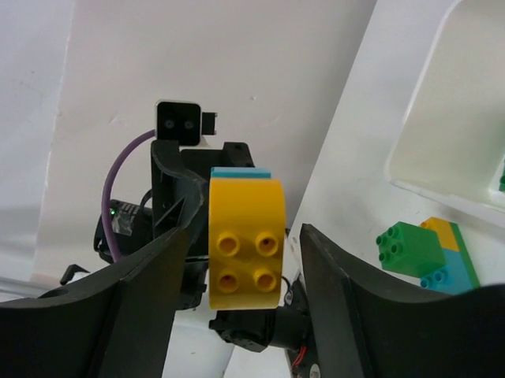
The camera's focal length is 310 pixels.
Q: If you cut the photo vertically between the green lego at x=411, y=251 and the yellow brick at x=246, y=206, would the yellow brick at x=246, y=206 be on the right-hand piece?
A: No
Q: Which thirds line would the green lego at x=411, y=251 have to cross the centre of the frame to reach: left or right?
A: Left
